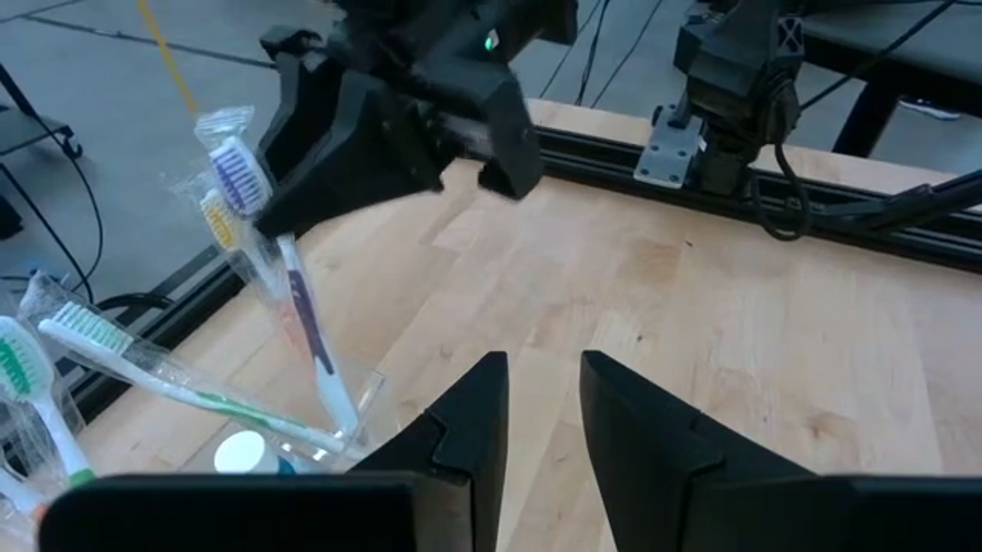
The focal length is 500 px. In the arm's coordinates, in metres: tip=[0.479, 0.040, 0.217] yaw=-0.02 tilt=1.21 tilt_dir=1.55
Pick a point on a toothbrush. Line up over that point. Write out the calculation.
Toothbrush: pixel (25, 362)
Spot straight below the gripper: below the image
Gap right in the image ~ -0.180 m
Gap up in the image ~ 0.044 m
Image right, in the arm's axes = (cos(yaw), sin(yaw)) = (cos(-0.02), sin(-0.02)) = (1.000, -0.020)
Image up, in the arm's axes = (-sin(yaw), cos(yaw)) = (0.020, 1.000)
Move = gap right * image right + gap up * image up = -0.180 * (1.000, -0.020) + 0.044 * (0.020, 1.000) = (-0.179, 0.048) m
New position = tip + move = (0.479, 0.040) + (-0.179, 0.048) = (0.300, 0.088) m
Distance to move = sqrt((-0.179)**2 + 0.048**2) = 0.185 m
Lined up already (within 0.02 m)? 0.185 >= 0.02, so no
